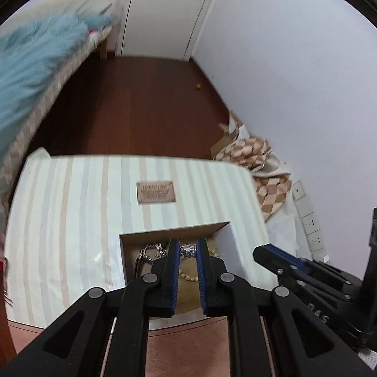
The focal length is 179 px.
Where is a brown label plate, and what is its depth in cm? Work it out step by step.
Location: (156, 192)
Opposite edges: (137, 193), (174, 191)
Size in the image = √((174 - 137)² + (193 - 191)²) = 37 px
True size ≈ 7.6 cm
Distance from the camera = focal length × true size / size in the image = 179 × 7.6 / 37 = 36.8 cm
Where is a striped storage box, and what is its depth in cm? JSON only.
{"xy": [69, 218], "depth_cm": 27.6}
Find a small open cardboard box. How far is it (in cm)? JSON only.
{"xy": [130, 255], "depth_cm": 27.9}
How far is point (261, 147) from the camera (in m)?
0.774
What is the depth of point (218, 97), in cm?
139.3
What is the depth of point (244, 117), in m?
1.115
